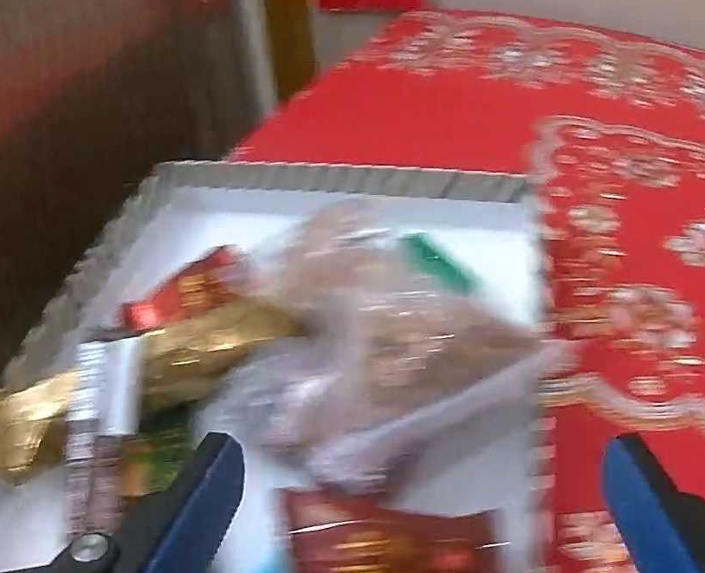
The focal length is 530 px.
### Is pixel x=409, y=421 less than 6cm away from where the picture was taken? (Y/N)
N

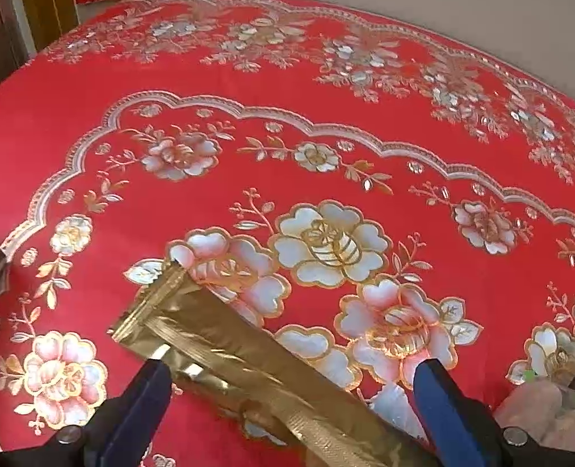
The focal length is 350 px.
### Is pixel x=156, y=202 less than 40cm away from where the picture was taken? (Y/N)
Y

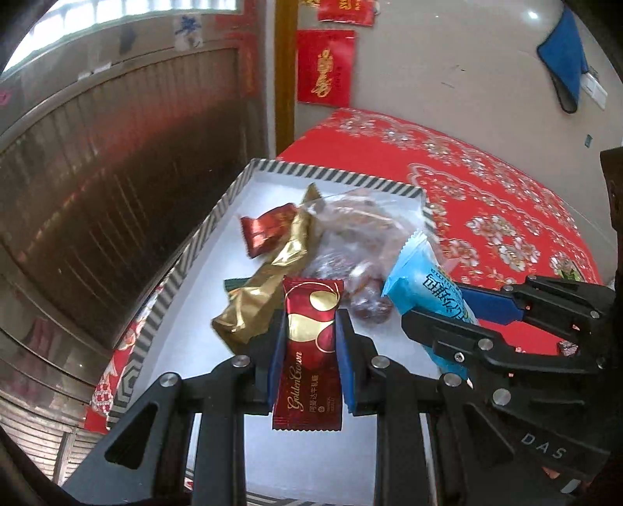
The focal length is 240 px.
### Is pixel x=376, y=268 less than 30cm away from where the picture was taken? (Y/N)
Y

